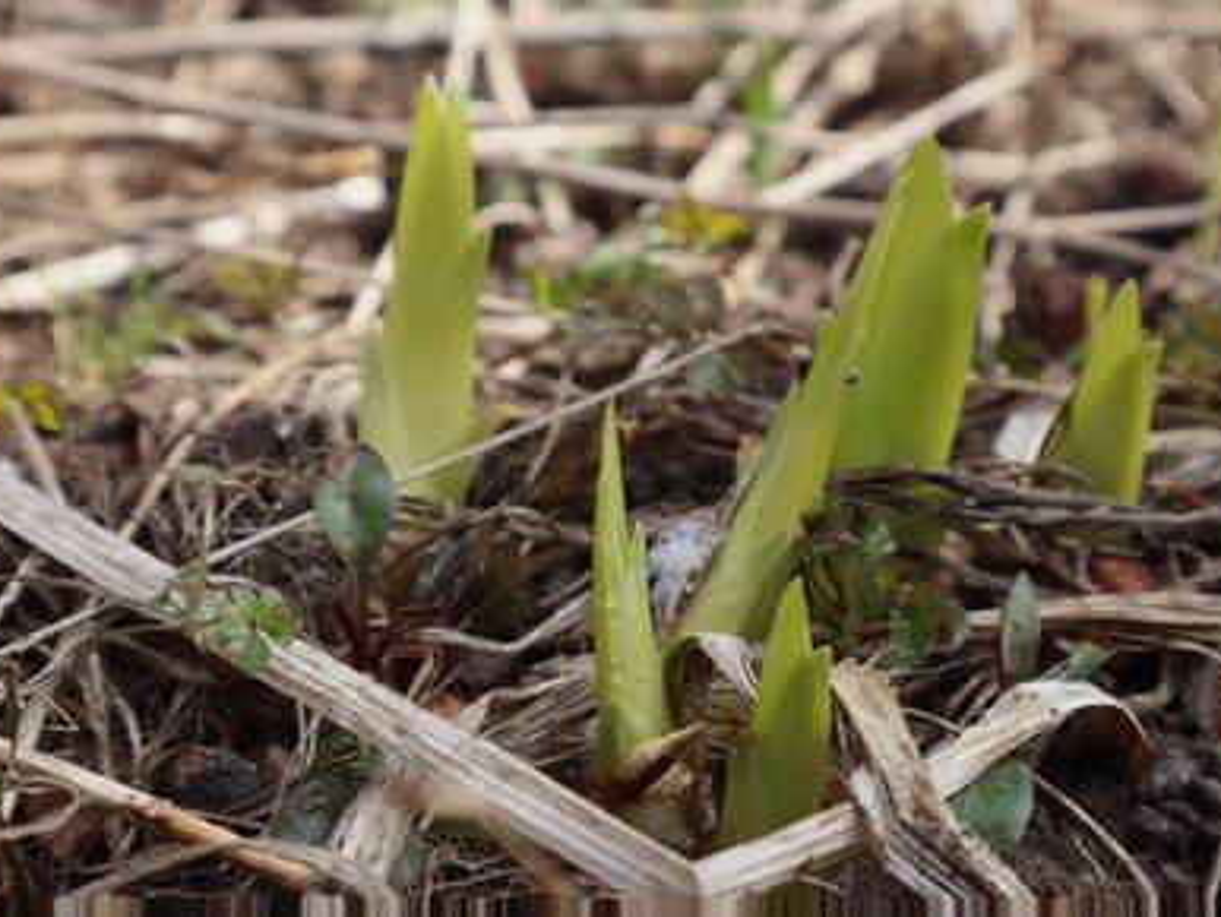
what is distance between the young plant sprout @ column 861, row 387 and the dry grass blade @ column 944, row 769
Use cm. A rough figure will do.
9 cm

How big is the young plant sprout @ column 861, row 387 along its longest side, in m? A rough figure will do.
0.10 m

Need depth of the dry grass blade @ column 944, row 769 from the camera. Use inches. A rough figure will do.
20 in

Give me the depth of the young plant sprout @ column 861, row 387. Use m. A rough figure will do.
0.56 m

